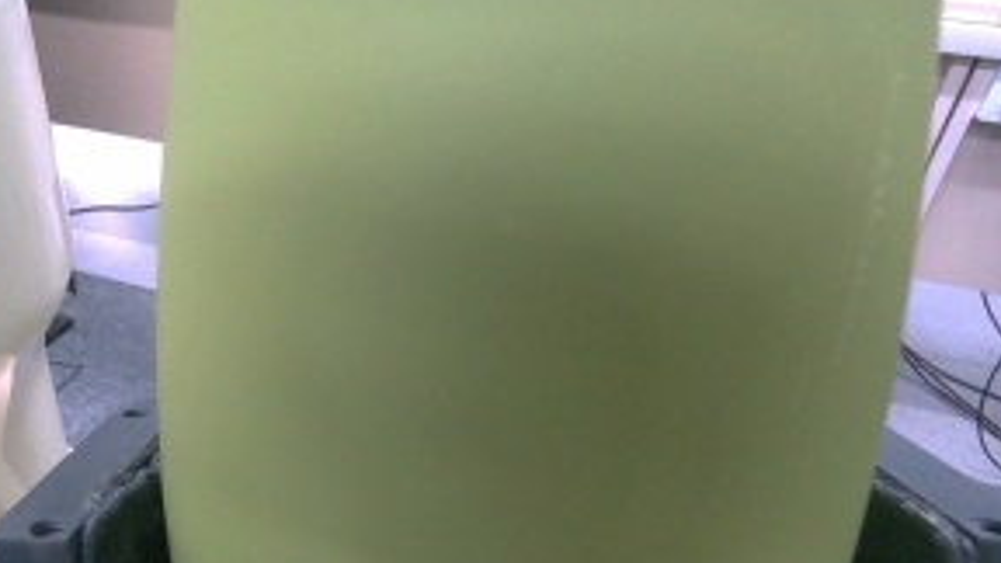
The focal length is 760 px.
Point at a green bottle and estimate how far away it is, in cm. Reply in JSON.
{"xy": [543, 380], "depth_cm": 5.2}
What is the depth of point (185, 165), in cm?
5.9
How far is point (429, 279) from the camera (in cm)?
5.1
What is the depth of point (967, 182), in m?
1.168
